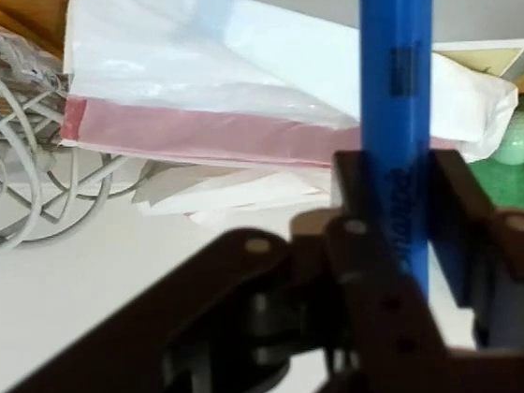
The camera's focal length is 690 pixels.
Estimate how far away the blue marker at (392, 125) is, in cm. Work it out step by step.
Actual size ≈ 1.6 cm
Endpoints: (361, 125), (429, 125)
Apparent size = 429 − 361 = 68 px
Depth = focal length × actual size ÷ apparent size = 690 × 1.6 ÷ 68 = 16.2 cm
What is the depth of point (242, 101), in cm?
36.1
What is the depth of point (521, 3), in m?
0.310
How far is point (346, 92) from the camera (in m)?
0.338
